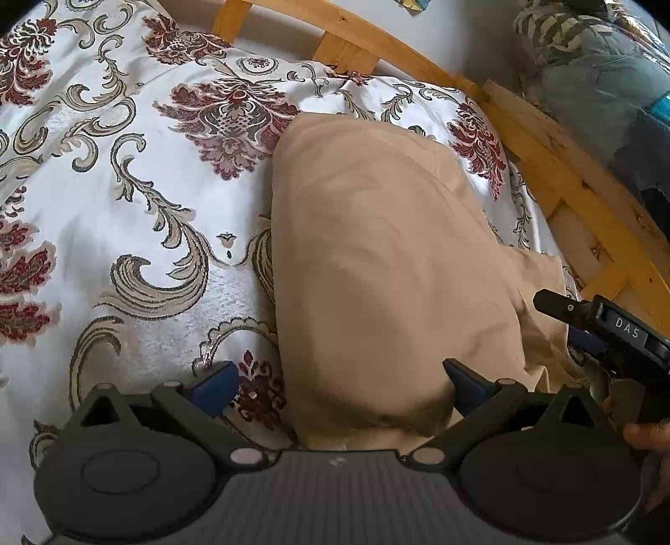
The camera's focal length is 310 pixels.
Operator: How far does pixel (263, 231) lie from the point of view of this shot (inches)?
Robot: 8.6
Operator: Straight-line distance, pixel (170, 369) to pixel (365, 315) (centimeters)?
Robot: 9.5
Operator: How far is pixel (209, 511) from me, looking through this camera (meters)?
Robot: 0.041
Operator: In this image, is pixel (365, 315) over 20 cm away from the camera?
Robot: Nope.
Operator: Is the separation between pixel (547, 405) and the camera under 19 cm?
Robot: Yep.
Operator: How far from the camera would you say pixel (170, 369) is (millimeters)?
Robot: 130
